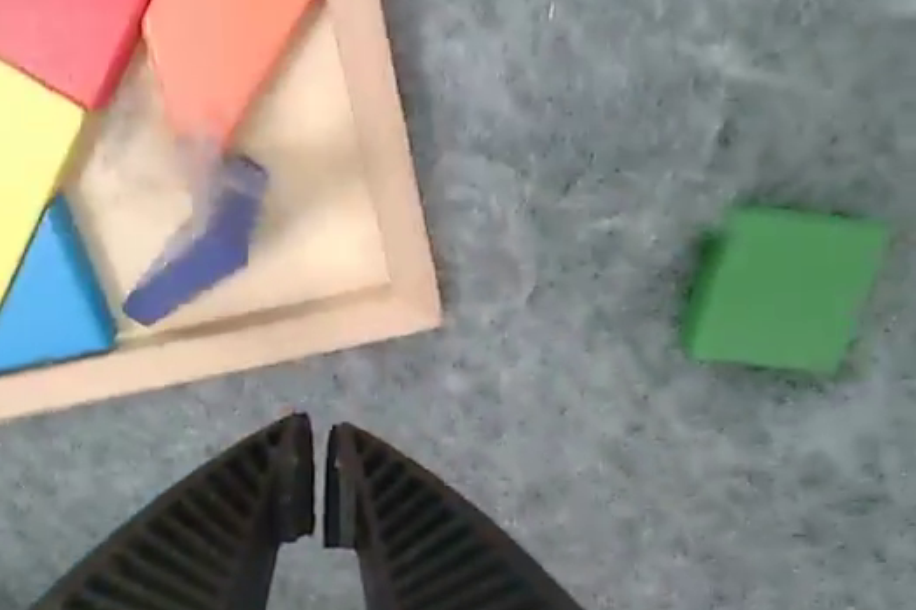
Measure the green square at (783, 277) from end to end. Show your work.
True span ≈ 3.8 cm
Edge pixels: (772, 368), (793, 210)
Span in pixels = √((793 − 772)² + (368 − 210)²) = 159 px
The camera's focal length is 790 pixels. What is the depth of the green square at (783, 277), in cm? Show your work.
Depth = focal length × true span ÷ span in pixels = 790 × 3.8 ÷ 159 = 18.9 cm
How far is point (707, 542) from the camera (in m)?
0.221
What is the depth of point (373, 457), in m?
0.119
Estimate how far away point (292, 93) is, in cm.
17.0
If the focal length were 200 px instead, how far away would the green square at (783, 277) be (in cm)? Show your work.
Depth = focal length × true span ÷ span in pixels = 200 × 3.8 ÷ 159 = 4.8 cm
